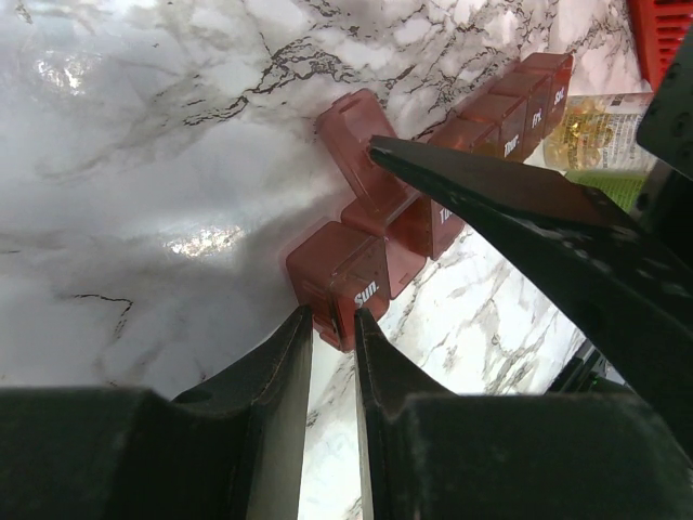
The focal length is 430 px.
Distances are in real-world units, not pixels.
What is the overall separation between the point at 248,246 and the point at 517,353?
0.898ft

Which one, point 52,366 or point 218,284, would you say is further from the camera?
point 218,284

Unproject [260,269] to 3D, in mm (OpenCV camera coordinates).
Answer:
(-30, 1, 142)

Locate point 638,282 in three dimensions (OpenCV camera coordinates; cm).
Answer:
(6.0, 0.4, 8.8)

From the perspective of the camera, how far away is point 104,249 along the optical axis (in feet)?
0.350

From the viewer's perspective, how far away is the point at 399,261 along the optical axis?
0.527 ft

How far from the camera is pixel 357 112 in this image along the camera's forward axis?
0.472 ft

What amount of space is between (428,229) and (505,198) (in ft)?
0.174

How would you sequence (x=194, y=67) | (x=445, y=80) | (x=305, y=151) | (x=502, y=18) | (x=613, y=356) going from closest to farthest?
(x=613, y=356) → (x=194, y=67) → (x=305, y=151) → (x=445, y=80) → (x=502, y=18)

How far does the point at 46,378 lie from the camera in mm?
103

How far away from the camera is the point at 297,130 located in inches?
5.55

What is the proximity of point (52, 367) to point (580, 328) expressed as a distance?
5.04 inches

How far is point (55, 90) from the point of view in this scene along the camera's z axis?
9.2cm

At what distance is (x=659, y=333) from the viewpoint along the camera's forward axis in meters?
0.082

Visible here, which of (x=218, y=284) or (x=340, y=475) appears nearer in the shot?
(x=218, y=284)

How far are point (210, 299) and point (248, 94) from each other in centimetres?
6.3

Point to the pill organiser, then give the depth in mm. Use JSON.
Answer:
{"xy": [351, 277], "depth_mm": 135}

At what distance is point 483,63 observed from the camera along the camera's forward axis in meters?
0.213
